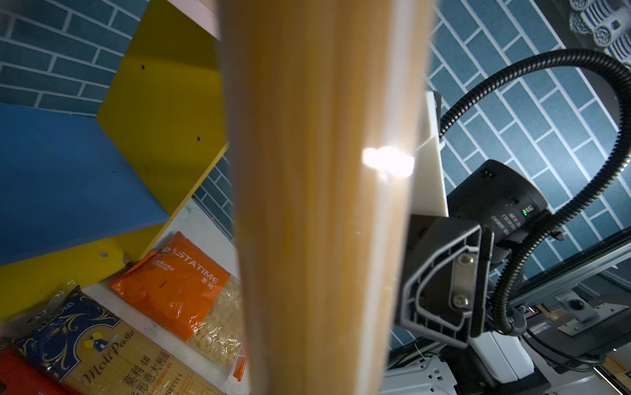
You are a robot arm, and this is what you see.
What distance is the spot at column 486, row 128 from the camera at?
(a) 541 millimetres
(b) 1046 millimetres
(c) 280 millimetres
a
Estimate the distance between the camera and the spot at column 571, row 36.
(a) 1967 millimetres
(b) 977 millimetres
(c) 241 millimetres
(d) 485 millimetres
d
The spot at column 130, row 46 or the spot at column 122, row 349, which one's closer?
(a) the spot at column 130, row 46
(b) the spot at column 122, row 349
b
